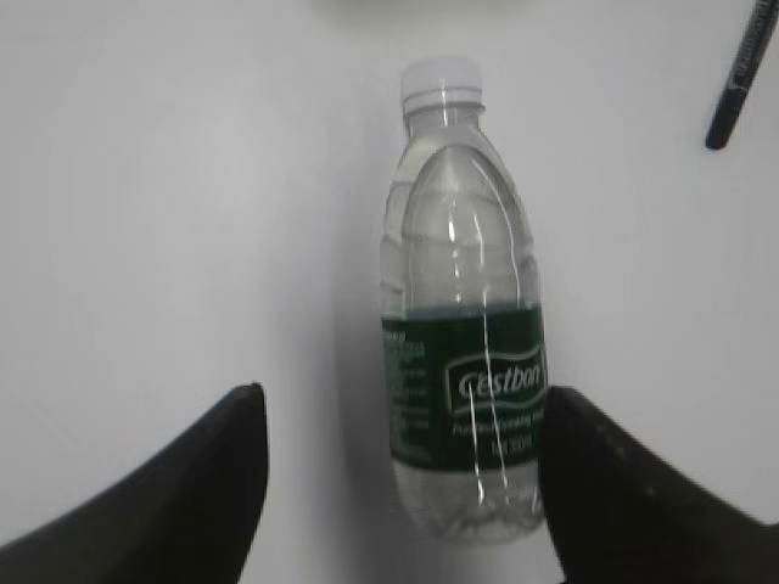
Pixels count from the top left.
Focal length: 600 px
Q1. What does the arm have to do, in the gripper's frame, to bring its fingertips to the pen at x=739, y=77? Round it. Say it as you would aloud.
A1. Right fifteen centimetres, up six centimetres, forward eighteen centimetres

